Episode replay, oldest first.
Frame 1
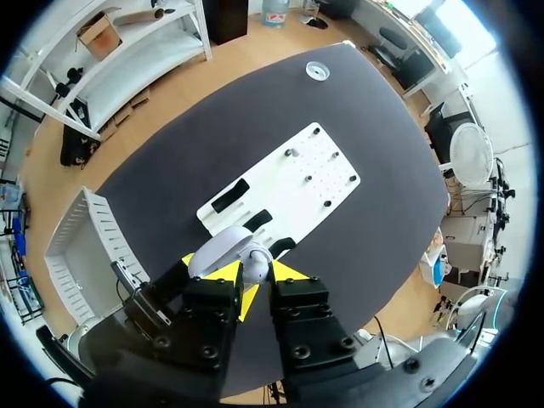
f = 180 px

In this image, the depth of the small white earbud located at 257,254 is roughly 10.8 centimetres.
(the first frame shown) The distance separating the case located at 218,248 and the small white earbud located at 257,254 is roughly 2.5 centimetres.
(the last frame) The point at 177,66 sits 109.4 centimetres from the camera.
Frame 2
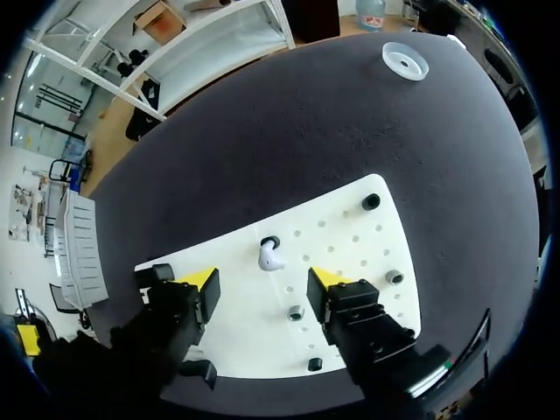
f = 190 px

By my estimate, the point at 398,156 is 12.9 centimetres from the camera.
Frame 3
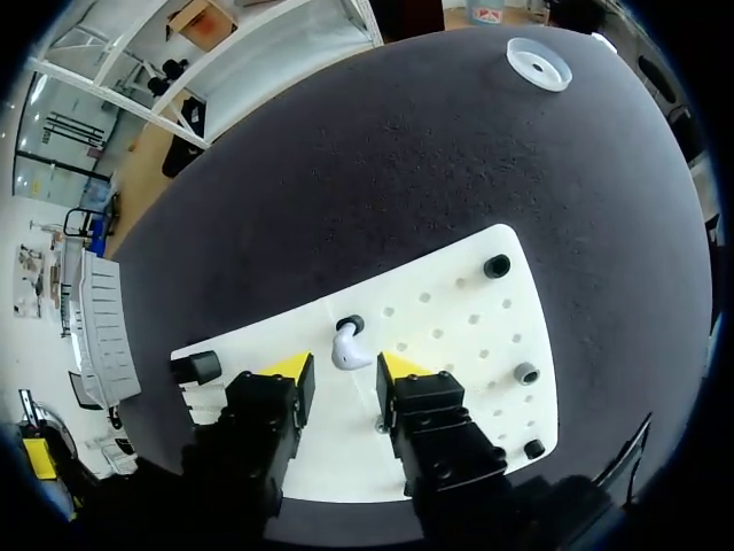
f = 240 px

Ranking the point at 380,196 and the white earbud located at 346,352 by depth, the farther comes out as the point at 380,196.
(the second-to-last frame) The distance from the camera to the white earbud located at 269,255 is 11.4 centimetres.
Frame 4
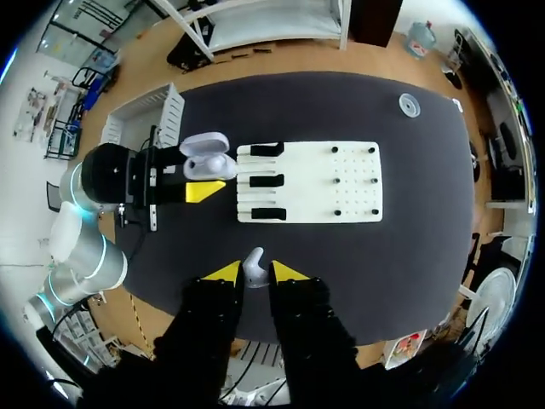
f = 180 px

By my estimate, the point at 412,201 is 28.8 centimetres from the camera.
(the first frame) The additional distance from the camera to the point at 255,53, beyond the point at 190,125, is 83.2 centimetres.
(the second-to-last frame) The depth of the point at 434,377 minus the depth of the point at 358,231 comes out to -6.0 centimetres.
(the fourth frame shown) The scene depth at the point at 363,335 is 30.2 centimetres.
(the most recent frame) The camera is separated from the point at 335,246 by 32.8 centimetres.
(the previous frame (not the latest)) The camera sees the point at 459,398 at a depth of 7.0 centimetres.
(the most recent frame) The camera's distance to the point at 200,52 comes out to 111.1 centimetres.
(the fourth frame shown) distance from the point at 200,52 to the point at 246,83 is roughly 133.1 centimetres
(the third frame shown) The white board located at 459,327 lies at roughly 11.4 centimetres from the camera.
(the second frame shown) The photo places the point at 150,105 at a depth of 114.6 centimetres.
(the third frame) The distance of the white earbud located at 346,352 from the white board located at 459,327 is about 5.9 centimetres.
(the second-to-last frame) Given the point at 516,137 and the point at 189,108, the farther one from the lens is the point at 189,108.
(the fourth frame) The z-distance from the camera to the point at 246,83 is 37.4 centimetres.
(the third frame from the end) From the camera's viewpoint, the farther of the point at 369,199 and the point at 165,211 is the point at 165,211.
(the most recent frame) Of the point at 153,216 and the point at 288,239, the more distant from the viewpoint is the point at 288,239.
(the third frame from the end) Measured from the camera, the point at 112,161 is 158.3 centimetres away.
